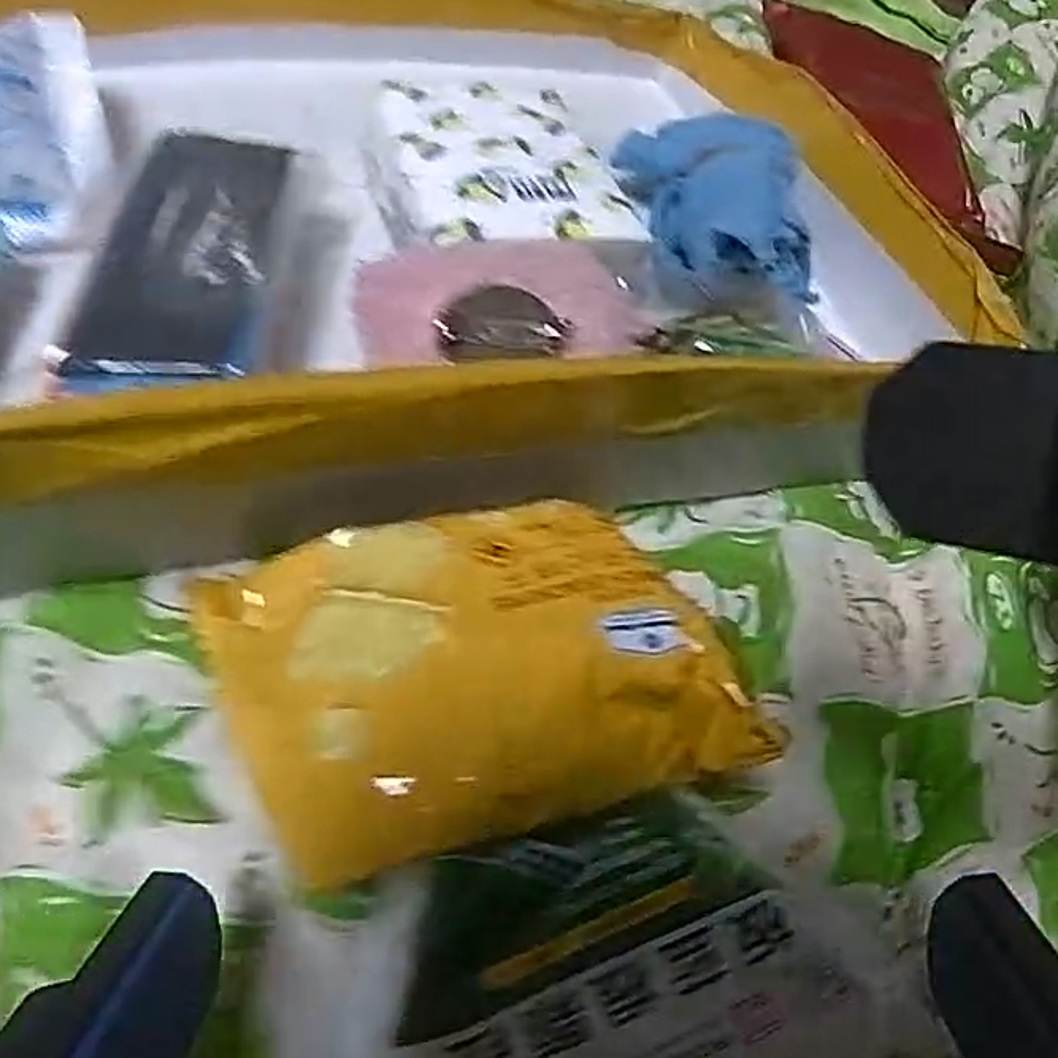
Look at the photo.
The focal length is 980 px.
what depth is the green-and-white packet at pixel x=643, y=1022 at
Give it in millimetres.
About 123 millimetres.
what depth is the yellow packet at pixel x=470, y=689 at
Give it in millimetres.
About 126 millimetres.
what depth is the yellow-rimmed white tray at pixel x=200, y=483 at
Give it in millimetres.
About 133 millimetres.
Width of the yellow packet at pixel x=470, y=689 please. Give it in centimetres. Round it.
About 7 centimetres.
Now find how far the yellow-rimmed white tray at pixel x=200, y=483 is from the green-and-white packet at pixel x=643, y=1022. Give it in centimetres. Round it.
About 10 centimetres.
